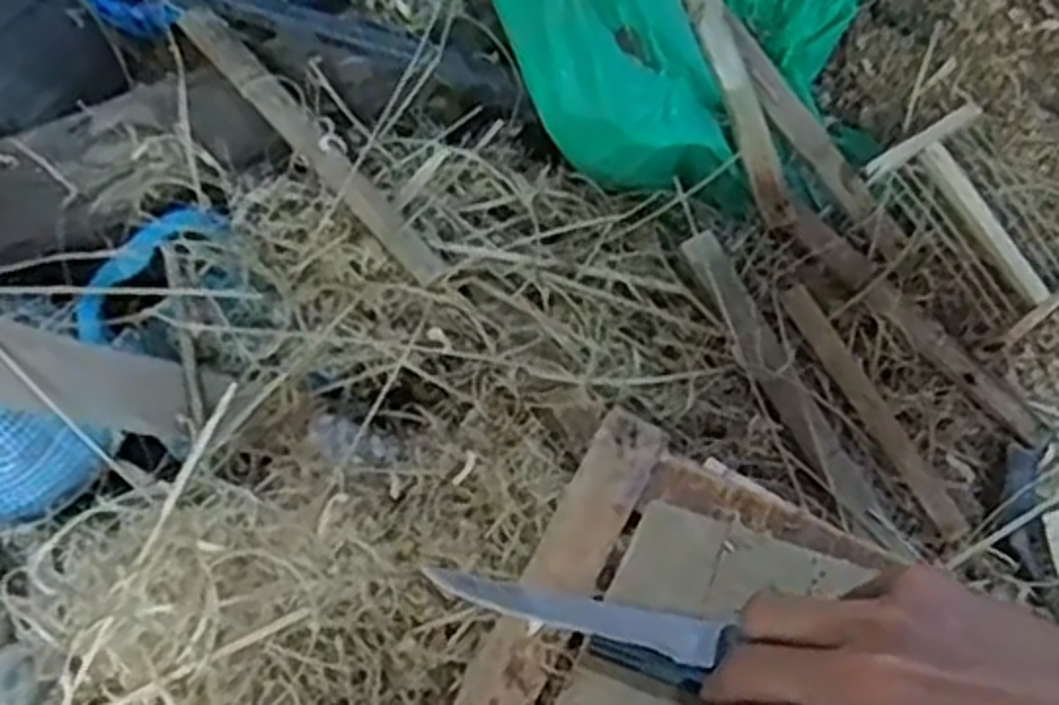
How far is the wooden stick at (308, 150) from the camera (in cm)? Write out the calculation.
Opposite edges: (191, 12), (440, 280)
Physical span: about 19.8 cm
Apparent span = sqrt((440 - 191)^2 + (280 - 12)^2) = 366 px
Focal length: about 1100 px
Depth = focal length * physical span / apparent span = 1100 * 19.8 / 366 = 59.5 cm
